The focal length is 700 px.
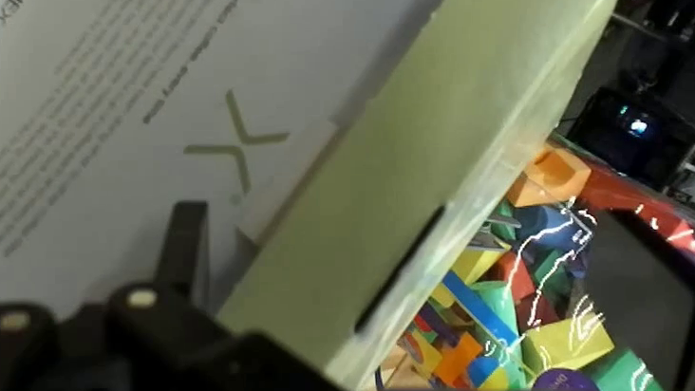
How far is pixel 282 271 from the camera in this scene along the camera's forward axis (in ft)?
0.465

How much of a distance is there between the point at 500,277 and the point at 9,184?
569mm

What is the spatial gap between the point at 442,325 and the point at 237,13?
546 mm

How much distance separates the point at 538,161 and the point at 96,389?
664 millimetres

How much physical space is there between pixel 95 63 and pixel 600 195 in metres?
0.619

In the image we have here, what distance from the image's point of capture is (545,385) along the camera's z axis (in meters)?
0.650

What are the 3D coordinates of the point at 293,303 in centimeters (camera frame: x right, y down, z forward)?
(-1.1, 2.2, 14.1)

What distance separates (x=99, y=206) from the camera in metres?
0.167

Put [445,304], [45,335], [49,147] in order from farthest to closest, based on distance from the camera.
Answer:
[445,304]
[49,147]
[45,335]

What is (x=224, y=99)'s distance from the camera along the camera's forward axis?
163 mm

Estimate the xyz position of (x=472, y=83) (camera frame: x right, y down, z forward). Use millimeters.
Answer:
(25, -22, 141)

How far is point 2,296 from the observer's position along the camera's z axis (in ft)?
0.554

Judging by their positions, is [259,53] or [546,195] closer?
[259,53]

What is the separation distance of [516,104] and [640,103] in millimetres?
6015

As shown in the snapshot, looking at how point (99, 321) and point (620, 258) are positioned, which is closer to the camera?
point (99, 321)

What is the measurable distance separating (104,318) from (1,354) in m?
0.019

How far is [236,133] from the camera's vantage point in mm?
158

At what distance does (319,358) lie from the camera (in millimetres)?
139

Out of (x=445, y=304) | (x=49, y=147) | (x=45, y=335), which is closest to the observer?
(x=45, y=335)

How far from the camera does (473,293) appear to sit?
0.663m

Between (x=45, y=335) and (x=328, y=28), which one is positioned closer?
(x=45, y=335)

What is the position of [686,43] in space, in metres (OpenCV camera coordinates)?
(2.189, -0.999, 4.732)

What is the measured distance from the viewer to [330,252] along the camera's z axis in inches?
5.55
